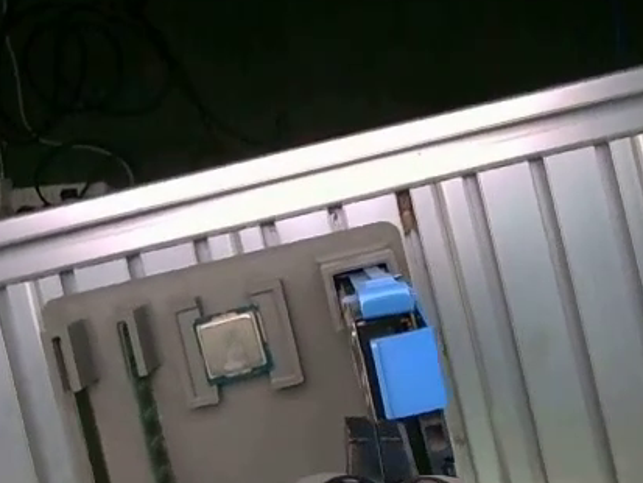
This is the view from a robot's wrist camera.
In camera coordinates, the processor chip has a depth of 333 millimetres.
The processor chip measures 34 millimetres across.
